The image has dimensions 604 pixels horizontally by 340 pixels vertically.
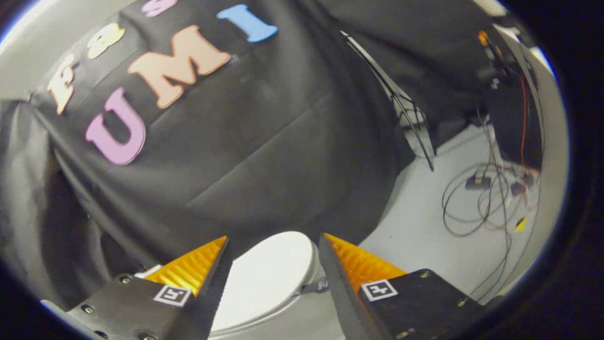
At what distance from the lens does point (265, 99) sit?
76.0 centimetres

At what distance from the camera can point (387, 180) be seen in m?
0.974

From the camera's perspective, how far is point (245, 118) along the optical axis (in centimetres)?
74.9

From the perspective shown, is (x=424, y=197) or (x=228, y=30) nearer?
(x=228, y=30)

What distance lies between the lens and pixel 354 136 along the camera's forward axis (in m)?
0.870

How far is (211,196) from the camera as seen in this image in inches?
29.64

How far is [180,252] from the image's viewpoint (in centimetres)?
73.6

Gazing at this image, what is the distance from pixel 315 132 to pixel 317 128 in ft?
0.074

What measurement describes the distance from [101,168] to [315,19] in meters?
1.346

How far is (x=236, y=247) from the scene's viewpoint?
802mm

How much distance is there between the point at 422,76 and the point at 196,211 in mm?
1189

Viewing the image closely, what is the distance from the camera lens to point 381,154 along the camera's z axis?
0.943m

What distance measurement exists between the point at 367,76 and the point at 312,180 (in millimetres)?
654

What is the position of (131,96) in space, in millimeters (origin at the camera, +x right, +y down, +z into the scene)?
(-699, -349, 583)

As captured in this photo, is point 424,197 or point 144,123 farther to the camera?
point 424,197

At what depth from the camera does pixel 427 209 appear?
773 mm

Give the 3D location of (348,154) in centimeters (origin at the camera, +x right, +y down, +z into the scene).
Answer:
(20.1, -7.2, 86.8)

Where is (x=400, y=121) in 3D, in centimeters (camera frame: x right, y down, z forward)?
(57.5, -30.5, 105.4)

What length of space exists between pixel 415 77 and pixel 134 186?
1368 mm

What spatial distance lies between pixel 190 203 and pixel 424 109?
120.6 centimetres

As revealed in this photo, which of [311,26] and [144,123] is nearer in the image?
[144,123]
